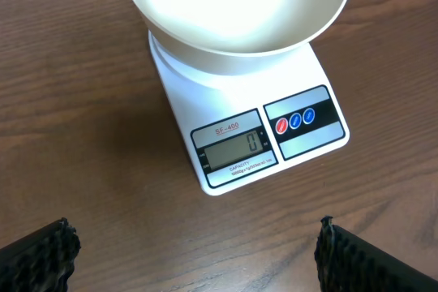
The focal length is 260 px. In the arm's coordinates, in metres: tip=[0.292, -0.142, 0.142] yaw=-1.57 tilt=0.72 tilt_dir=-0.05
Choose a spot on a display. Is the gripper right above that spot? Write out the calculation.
Display: pixel (234, 150)
Spot straight below the gripper: (189, 226)
Error right in the image: about 0.039 m
Error up in the image: about 0.067 m
Image right, in the arm's axes = (cos(yaw), sin(yaw)) = (cos(-1.57), sin(-1.57)) = (0.001, -1.000)
Image up, in the arm's axes = (-sin(yaw), cos(yaw)) = (1.000, 0.001)
Move = error right * image right + error up * image up = 0.039 * (0.001, -1.000) + 0.067 * (1.000, 0.001) = (0.067, -0.039) m
New position = tip + move = (0.292, -0.142) + (0.067, -0.039) = (0.359, -0.181) m
Distance to move = sqrt(0.067^2 + (-0.039)^2) = 0.078 m
Lined up (within 0.02 m)? 0.078 >= 0.02, so no
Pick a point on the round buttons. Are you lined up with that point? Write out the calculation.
Round buttons: pixel (295, 120)
Spot straight below the gripper: (189, 226)
Error right in the image: about 0.098 m
Error up in the image: about 0.097 m
Image right, in the arm's axes = (cos(yaw), sin(yaw)) = (cos(-1.57), sin(-1.57)) = (0.001, -1.000)
Image up, in the arm's axes = (-sin(yaw), cos(yaw)) = (1.000, 0.001)
Move = error right * image right + error up * image up = 0.098 * (0.001, -1.000) + 0.097 * (1.000, 0.001) = (0.097, -0.098) m
New position = tip + move = (0.292, -0.142) + (0.097, -0.098) = (0.389, -0.240) m
Distance to move = sqrt(0.097^2 + (-0.098)^2) = 0.138 m
Lined up (within 0.02 m)? 0.138 >= 0.02, so no
